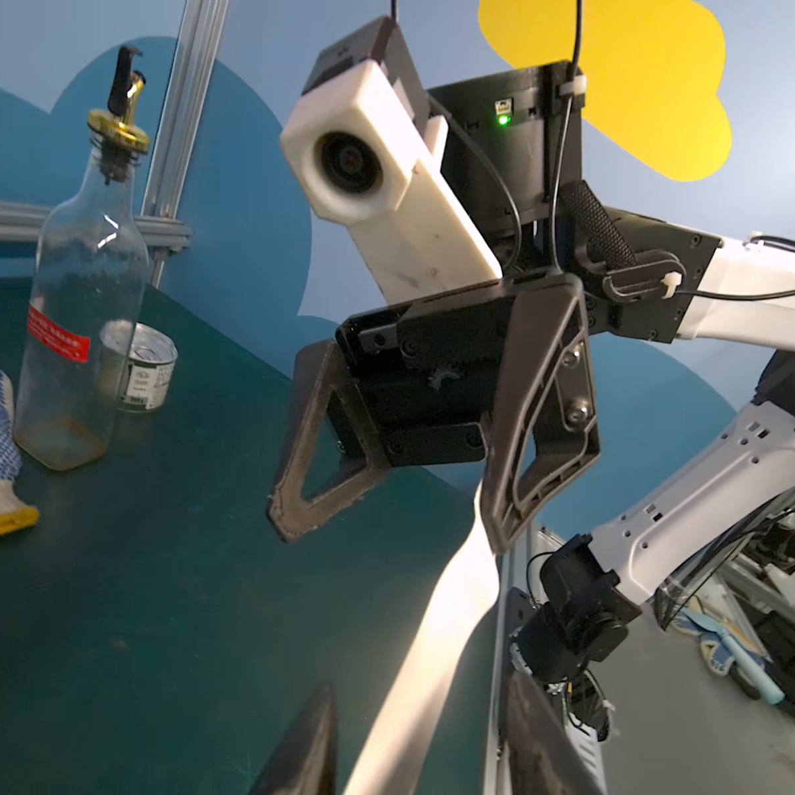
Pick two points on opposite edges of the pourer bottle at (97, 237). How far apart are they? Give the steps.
Actual size ≈ 29.1 cm
Endpoints: (61, 470), (127, 47)
Size in the image = √((127 − 61)² + (470 − 47)²) = 428 px
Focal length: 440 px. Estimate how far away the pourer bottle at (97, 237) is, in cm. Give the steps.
Distance = focal length × actual size / size in the image = 440 × 29.1 / 428 = 29.9 cm
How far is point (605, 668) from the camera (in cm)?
55.6
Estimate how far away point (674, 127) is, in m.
0.537
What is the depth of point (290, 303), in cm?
70.7
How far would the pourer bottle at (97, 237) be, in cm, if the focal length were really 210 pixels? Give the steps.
Distance = focal length × actual size / size in the image = 210 × 29.1 / 428 = 14.3 cm
